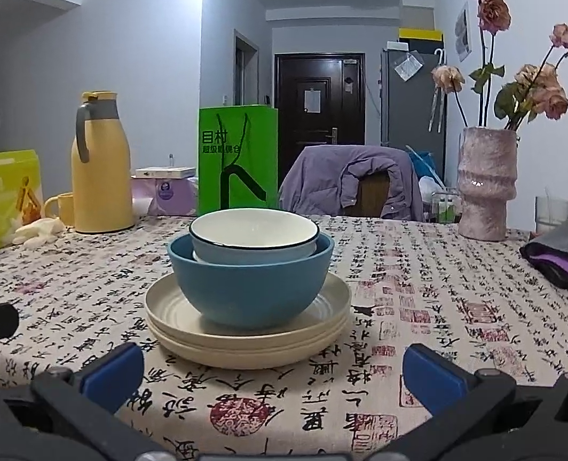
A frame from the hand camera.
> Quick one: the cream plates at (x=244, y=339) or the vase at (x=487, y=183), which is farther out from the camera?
The vase.
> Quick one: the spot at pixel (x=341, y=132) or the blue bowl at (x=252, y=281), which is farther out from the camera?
The spot at pixel (x=341, y=132).
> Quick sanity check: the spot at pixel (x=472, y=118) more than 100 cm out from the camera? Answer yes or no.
Yes.
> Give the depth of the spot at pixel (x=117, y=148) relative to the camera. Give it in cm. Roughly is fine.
About 82 cm.
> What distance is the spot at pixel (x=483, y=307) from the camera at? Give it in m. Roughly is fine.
About 0.45 m.
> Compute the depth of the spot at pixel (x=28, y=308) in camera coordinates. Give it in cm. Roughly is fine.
About 42 cm.
